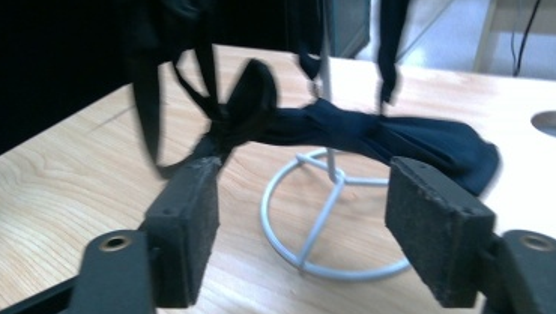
The black garment @ [379, 138] is less than 0.1 m from camera, true? Answer yes or no.
Answer: no
The spot at [223, 229] or the spot at [537, 6], which one's closer? Answer in a sentence.
Answer: The spot at [223, 229] is closer.
Is the gap between the camera and the spot at [370, 83] smaller than 0.9 m? Answer yes or no.
Answer: yes
